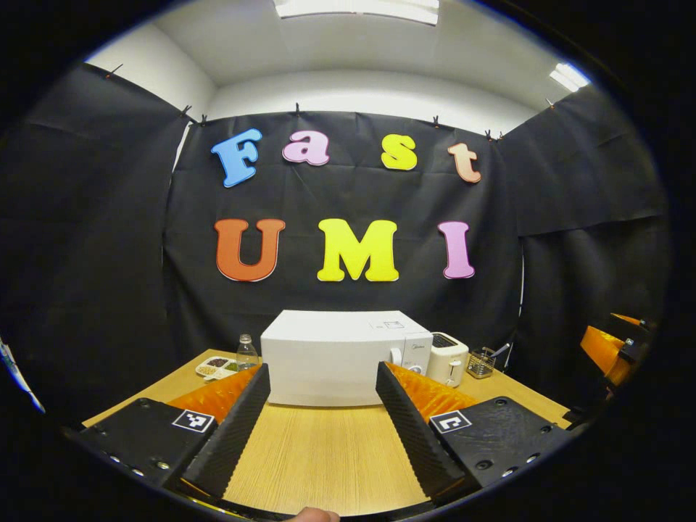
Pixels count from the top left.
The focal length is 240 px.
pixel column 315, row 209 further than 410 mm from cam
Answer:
yes
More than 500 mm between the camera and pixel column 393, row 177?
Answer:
yes
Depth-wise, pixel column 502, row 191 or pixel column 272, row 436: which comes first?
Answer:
pixel column 272, row 436
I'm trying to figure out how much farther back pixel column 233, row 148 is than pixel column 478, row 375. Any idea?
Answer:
approximately 328 mm
